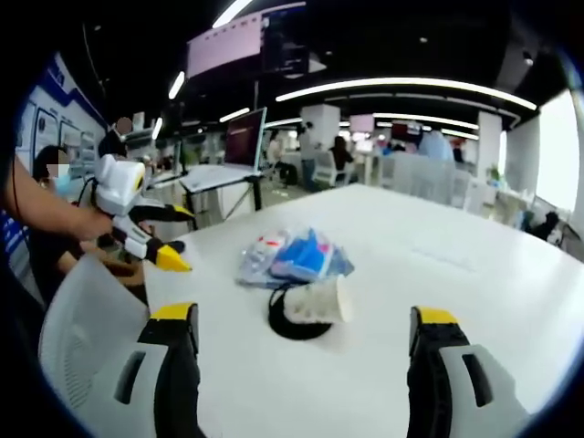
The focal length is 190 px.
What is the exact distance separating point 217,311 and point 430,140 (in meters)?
2.810

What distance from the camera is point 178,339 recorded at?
0.201 ft

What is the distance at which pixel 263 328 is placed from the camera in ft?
0.837

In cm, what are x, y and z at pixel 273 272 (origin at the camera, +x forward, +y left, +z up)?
(34.4, 5.0, -9.3)

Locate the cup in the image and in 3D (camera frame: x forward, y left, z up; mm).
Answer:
(317,301), at (224, -20, -99)

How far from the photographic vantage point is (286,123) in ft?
17.155

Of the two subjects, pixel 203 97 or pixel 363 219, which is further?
pixel 203 97

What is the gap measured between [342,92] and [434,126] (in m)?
3.004

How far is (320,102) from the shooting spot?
517.6 cm

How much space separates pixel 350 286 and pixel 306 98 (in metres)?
6.184

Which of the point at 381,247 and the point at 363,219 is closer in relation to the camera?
the point at 381,247

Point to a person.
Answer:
[46,228]

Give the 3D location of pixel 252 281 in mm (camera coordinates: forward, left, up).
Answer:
(339, 90, -111)

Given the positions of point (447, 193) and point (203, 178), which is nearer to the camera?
point (203, 178)

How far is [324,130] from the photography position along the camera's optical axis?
524.7 centimetres

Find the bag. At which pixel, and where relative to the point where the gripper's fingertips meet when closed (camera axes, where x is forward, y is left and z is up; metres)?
(292, 255), offset (0.239, 0.027, -0.010)

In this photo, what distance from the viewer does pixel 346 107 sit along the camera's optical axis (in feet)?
17.744

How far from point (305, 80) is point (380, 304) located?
5035 mm

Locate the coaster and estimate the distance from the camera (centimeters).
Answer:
(297, 326), 25.2 centimeters

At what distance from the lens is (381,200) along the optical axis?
0.853 m

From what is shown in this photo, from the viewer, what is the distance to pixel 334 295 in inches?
8.49
